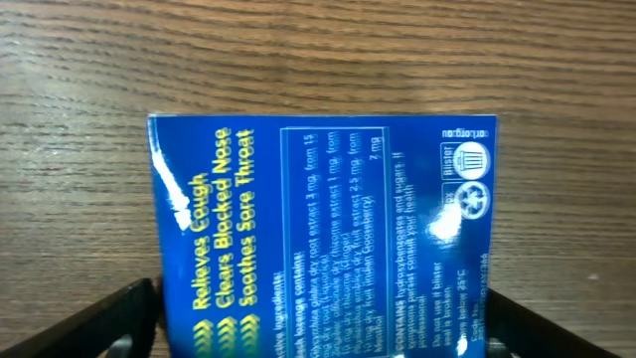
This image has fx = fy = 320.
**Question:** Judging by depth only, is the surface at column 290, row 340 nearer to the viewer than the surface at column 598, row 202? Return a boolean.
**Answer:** True

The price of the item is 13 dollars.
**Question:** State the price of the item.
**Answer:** The item's price is 13 dollars.

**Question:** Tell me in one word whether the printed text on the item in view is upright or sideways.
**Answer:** Sideways

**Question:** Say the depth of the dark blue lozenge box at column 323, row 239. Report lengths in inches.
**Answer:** ~3.1 inches

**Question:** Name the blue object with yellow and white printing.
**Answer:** A box of cough and throat remedy

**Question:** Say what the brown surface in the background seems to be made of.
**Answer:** It seems to be made of wood, or something with a wood-grain finish.

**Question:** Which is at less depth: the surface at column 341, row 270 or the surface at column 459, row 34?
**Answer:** The surface at column 341, row 270

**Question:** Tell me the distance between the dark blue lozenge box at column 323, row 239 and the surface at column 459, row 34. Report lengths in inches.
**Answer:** ~3.3 inches

